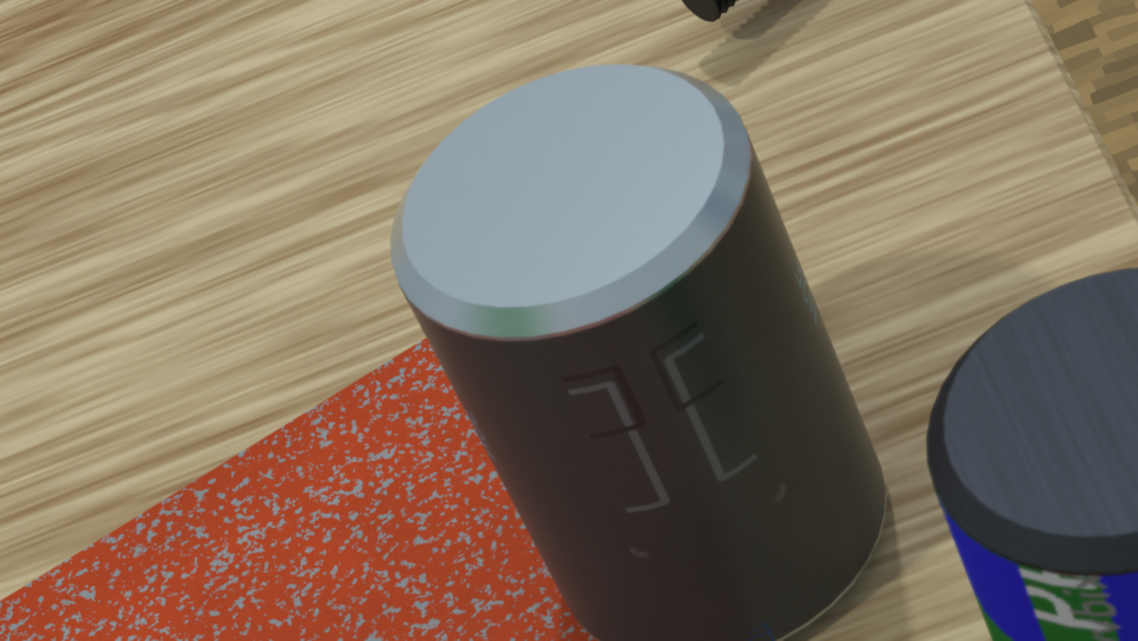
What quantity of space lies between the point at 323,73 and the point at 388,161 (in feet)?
0.15

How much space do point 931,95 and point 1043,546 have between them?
281 millimetres

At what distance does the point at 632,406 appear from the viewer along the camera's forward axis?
616 millimetres

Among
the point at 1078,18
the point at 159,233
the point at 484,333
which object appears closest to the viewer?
the point at 484,333

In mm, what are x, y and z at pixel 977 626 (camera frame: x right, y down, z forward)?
(83, 63, 659)

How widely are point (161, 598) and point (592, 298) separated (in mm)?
186

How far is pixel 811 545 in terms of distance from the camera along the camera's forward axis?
657 millimetres

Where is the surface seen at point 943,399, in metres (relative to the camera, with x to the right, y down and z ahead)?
(0.062, 0.013, 0.537)

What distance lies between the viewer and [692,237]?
1.980 ft

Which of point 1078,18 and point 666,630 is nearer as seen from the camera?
point 666,630

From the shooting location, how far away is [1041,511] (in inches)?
20.17

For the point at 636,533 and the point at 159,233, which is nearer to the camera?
the point at 636,533

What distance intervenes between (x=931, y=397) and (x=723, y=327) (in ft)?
0.35

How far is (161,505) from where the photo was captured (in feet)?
2.51

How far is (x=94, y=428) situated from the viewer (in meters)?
0.79

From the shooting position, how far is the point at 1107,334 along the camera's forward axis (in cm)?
53.4

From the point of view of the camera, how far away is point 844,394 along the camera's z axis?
66.2 cm

